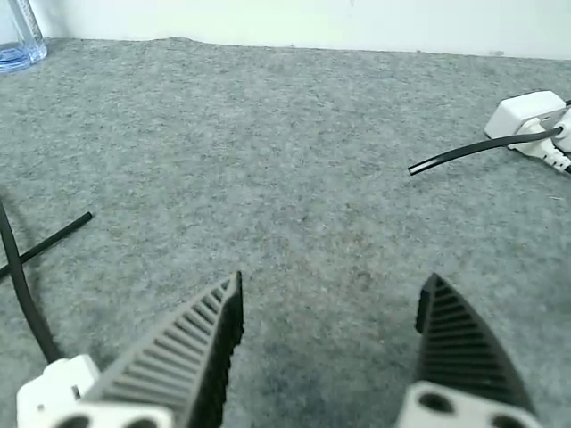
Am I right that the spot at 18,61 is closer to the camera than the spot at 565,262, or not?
nope
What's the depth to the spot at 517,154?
29.5 cm
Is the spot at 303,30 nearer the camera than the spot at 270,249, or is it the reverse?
the spot at 270,249
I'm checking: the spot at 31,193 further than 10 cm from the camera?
yep
